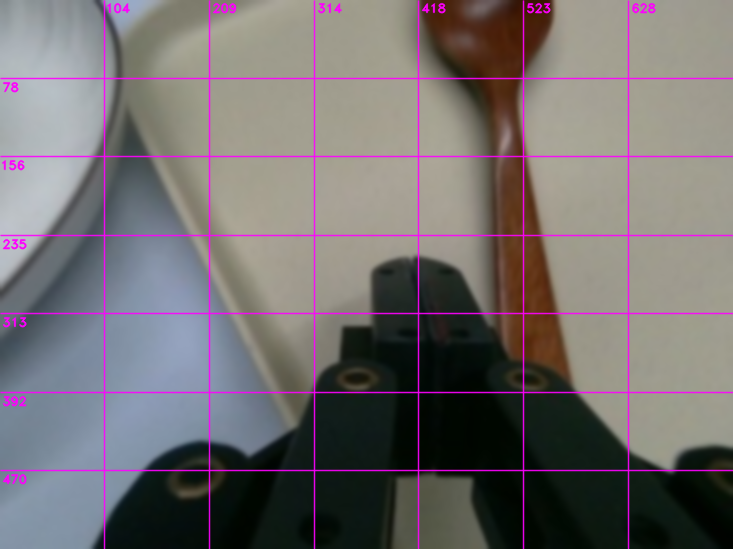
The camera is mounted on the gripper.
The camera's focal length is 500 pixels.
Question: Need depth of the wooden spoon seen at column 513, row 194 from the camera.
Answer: 0.185 metres

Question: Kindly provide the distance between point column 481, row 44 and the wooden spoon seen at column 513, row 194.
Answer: 0.076 metres

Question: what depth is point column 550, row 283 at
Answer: 0.168 metres

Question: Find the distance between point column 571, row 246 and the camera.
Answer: 0.184 metres

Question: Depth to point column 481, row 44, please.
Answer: 0.215 metres

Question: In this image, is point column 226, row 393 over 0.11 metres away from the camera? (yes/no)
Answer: yes

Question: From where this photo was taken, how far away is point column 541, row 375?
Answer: 0.076 metres

